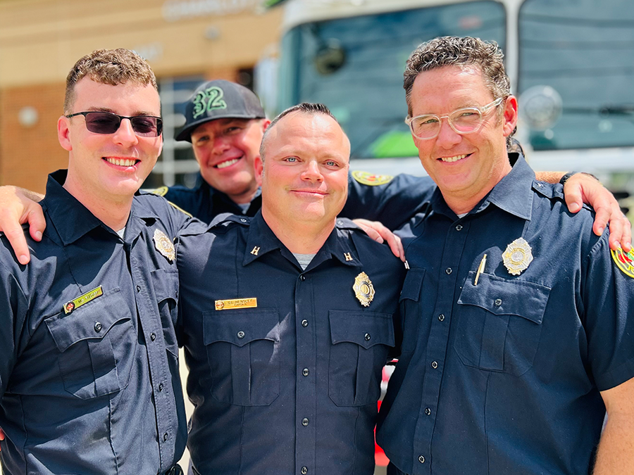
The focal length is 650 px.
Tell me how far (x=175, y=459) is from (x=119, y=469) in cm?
22

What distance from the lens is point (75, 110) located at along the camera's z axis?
6.73 ft

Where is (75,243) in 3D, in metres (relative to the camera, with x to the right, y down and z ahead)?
(-0.75, 0.02, 1.99)

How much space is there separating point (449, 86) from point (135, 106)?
3.27 feet

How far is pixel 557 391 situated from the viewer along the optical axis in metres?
1.92

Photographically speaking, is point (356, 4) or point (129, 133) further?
point (356, 4)

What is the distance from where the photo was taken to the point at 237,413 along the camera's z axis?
2.16 m

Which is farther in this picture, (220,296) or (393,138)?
(393,138)

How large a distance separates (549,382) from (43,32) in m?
16.2

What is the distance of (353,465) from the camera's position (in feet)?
7.12

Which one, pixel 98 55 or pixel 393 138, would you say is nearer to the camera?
pixel 98 55

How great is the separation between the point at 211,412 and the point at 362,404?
0.52 meters

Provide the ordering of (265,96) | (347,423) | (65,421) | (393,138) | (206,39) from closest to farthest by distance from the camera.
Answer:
1. (65,421)
2. (347,423)
3. (393,138)
4. (265,96)
5. (206,39)

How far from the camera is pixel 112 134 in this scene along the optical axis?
79.7 inches

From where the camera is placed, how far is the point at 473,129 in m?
2.08

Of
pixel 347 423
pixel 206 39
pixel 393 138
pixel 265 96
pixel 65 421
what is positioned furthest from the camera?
pixel 206 39

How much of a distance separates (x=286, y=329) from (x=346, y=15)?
7.48 feet

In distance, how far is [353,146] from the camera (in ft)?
12.0

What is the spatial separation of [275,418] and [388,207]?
1.15 m

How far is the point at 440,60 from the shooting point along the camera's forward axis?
2.07m

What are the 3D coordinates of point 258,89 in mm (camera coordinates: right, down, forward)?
(-409, -1044, 4569)

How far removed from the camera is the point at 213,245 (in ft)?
7.74

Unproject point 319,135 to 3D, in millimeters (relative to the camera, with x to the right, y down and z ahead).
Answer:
(8, -359, 2290)
